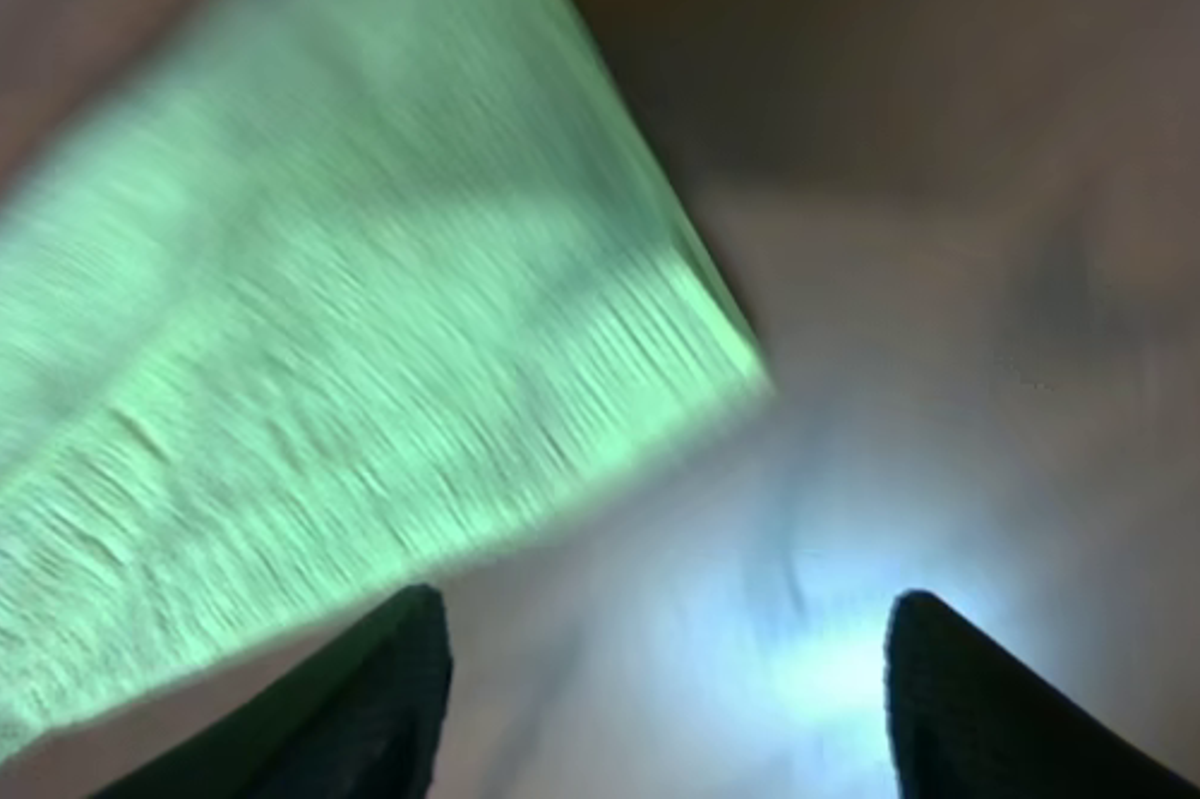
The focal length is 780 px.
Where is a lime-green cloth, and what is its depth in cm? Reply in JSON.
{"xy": [330, 322], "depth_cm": 19.5}
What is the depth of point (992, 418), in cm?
17.8
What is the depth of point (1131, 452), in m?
0.176
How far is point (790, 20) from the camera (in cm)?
16.8
